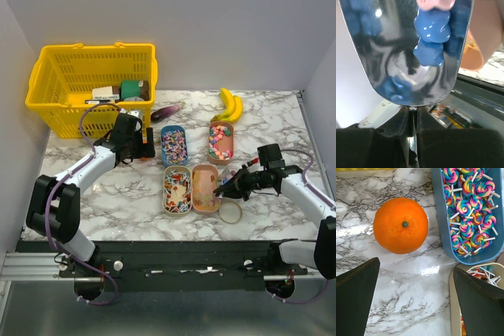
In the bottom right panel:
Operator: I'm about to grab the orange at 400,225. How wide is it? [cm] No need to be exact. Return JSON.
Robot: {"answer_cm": 7}
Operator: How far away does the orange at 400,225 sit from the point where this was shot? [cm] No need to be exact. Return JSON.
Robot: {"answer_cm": 16}
